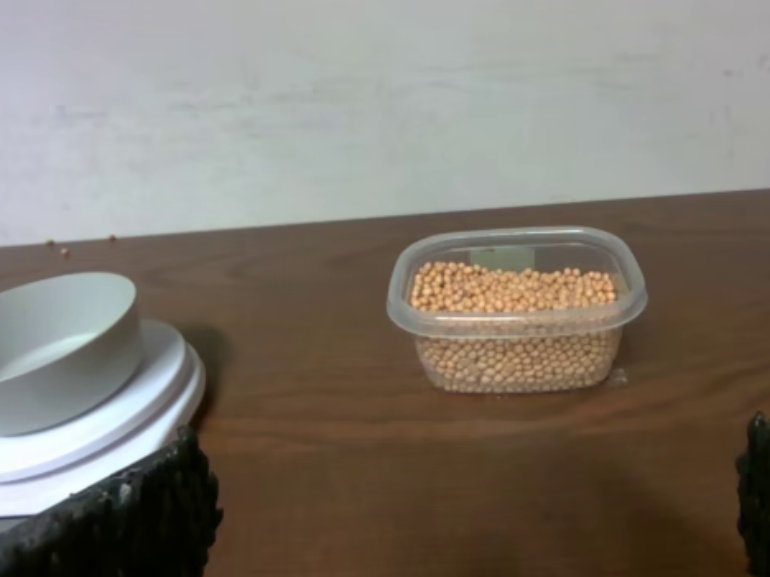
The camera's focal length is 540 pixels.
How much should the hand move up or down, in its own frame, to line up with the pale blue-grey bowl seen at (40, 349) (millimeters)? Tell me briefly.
Move the gripper 111 mm down.

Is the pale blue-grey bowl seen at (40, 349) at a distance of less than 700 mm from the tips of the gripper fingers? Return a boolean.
true

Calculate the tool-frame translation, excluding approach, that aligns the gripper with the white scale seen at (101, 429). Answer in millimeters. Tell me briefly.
Move the gripper 209 mm left and 125 mm down.

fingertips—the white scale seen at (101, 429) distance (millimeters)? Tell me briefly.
296 mm.

